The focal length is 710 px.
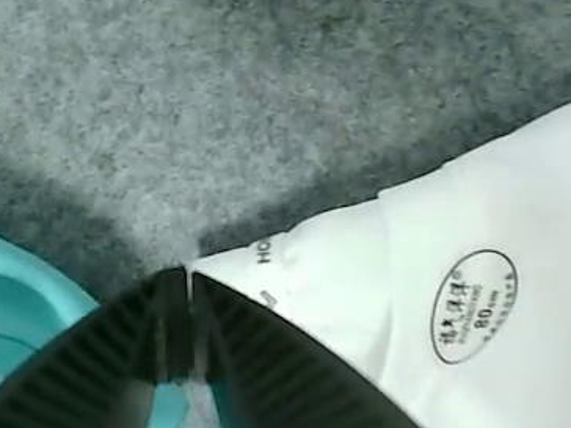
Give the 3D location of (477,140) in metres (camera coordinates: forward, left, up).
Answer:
(0.195, -0.052, 0.020)

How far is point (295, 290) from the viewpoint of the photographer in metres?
0.190

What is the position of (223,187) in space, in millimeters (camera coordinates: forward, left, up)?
(199, 17, 8)

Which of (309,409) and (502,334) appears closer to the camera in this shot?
(309,409)

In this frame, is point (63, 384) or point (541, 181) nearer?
point (63, 384)

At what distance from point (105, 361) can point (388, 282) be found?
100 mm

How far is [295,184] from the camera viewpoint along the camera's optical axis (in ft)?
0.652

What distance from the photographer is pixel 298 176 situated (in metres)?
0.198

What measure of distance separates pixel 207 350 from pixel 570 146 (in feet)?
0.391

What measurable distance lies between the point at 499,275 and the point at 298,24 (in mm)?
85

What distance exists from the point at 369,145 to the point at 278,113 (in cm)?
2.6

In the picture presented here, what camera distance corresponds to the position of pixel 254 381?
10.2 centimetres

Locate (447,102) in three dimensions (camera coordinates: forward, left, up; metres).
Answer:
(0.193, -0.043, 0.030)

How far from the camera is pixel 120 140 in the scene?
0.196 meters

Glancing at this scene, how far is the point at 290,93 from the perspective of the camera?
0.630ft

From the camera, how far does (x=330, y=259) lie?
188 millimetres

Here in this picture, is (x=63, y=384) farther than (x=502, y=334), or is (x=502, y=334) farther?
(x=502, y=334)

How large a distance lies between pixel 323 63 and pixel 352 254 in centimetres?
5.2

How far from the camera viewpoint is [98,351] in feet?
0.347

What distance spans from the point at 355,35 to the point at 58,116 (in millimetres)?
85

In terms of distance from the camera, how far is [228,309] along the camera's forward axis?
0.119m
